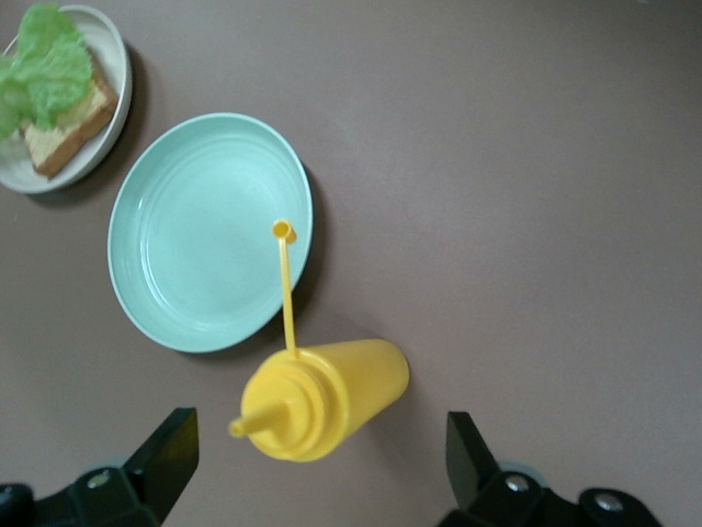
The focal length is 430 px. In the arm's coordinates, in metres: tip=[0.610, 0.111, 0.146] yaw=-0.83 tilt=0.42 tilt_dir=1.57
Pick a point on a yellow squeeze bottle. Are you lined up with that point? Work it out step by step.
Yellow squeeze bottle: pixel (308, 397)
Spot straight below the gripper: (338, 413)
Gap right in the image ≈ -0.007 m
Gap up in the image ≈ 0.008 m
Image right, in the arm's axes = (cos(yaw), sin(yaw)) = (cos(-0.83), sin(-0.83)) = (0.675, -0.738)
Image up, in the arm's axes = (-sin(yaw), cos(yaw)) = (0.738, 0.675)
Move = gap right × image right + gap up × image up = -0.007 × (0.675, -0.738) + 0.008 × (0.738, 0.675) = (0.001, 0.011) m
New position = tip + move = (0.610, 0.111) + (0.001, 0.011) = (0.611, 0.122) m
Length of the move = √(0.001² + 0.011²) = 0.011 m
Lined up (within 0.02 m)? 0.011 < 0.02, so yes
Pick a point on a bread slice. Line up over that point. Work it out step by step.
Bread slice: pixel (52, 147)
Spot straight below the gripper: (338, 413)
Gap right in the image ≈ -0.347 m
Gap up in the image ≈ 0.222 m
Image right, in the arm's axes = (cos(yaw), sin(yaw)) = (cos(-0.83), sin(-0.83)) = (0.675, -0.738)
Image up, in the arm's axes = (-sin(yaw), cos(yaw)) = (0.738, 0.675)
Move = gap right × image right + gap up × image up = -0.347 × (0.675, -0.738) + 0.222 × (0.738, 0.675) = (-0.070, 0.406) m
New position = tip + move = (0.610, 0.111) + (-0.070, 0.406) = (0.540, 0.517) m
Length of the move = √((-0.070)² + 0.406²) = 0.412 m
Lined up before the move (within 0.02 m)? 0.412 ≥ 0.02, so no
